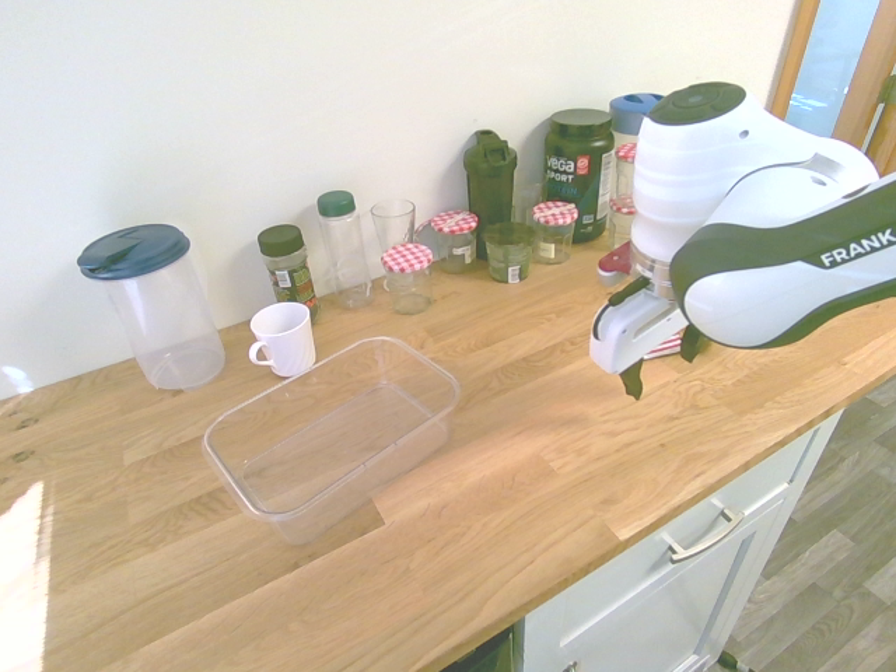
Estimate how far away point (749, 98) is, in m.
0.40
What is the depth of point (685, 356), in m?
0.68
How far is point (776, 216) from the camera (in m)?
0.35
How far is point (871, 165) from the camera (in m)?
0.39
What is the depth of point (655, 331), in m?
0.56
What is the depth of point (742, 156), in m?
0.41
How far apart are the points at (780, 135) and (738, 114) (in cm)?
3.3
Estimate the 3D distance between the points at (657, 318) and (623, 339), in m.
0.05
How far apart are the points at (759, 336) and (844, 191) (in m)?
0.11
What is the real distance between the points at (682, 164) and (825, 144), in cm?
9.4
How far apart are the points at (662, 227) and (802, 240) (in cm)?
15.1
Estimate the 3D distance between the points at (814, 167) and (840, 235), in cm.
10.3
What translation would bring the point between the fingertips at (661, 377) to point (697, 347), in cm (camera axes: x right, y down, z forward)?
3.5, -3.6, -2.0
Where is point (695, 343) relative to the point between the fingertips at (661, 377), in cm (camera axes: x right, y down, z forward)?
3.0, -4.1, -2.3
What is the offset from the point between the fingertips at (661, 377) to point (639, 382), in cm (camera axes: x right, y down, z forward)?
-4.3, 0.3, -4.9
